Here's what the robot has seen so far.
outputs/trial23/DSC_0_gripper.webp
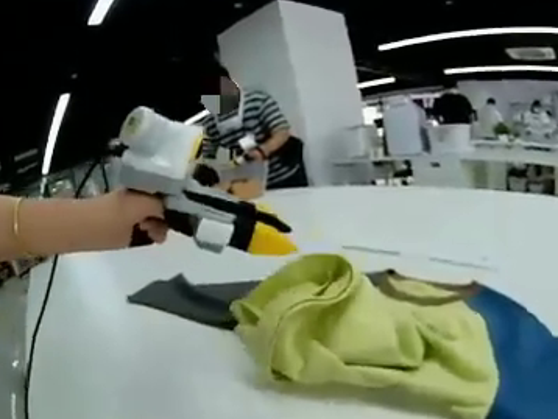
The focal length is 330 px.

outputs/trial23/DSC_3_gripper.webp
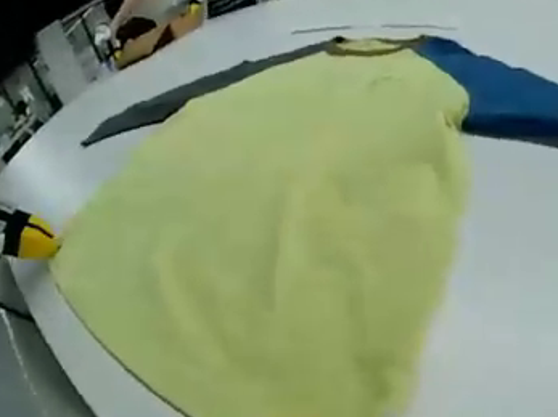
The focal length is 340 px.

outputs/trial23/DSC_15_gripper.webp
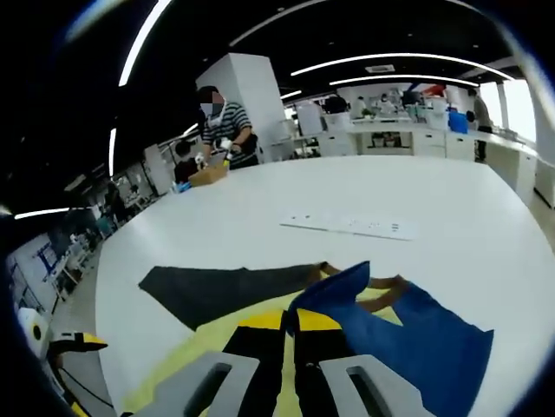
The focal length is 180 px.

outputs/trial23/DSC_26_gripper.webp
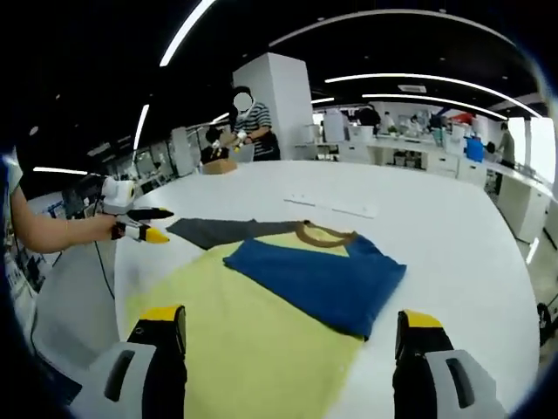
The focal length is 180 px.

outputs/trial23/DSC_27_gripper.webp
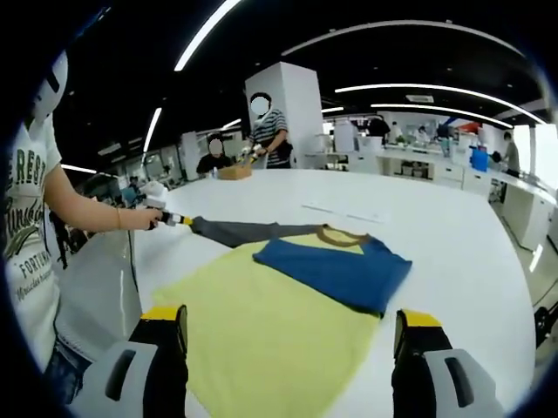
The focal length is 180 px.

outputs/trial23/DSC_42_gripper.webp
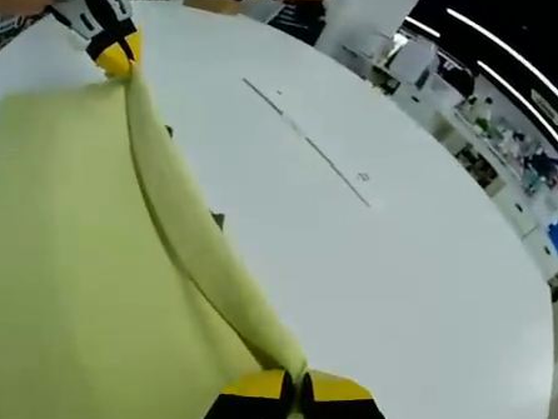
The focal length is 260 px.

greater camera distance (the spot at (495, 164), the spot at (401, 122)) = The spot at (495, 164)
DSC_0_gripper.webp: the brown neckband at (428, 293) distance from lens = 1 ft
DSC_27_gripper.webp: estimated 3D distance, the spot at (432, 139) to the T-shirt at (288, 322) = 21 ft
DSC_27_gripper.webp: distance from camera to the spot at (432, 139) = 13 ft
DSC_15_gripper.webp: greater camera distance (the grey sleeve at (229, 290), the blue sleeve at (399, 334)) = The grey sleeve
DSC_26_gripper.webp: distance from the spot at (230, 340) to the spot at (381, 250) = 1 ft
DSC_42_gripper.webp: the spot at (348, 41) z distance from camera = 7 ft
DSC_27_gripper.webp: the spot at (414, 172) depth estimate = 13 ft
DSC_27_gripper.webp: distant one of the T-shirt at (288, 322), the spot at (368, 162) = The spot at (368, 162)
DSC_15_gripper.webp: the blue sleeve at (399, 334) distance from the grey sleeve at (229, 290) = 1 ft
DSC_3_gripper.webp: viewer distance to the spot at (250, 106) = 1 ft
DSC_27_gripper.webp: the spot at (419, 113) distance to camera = 14 ft
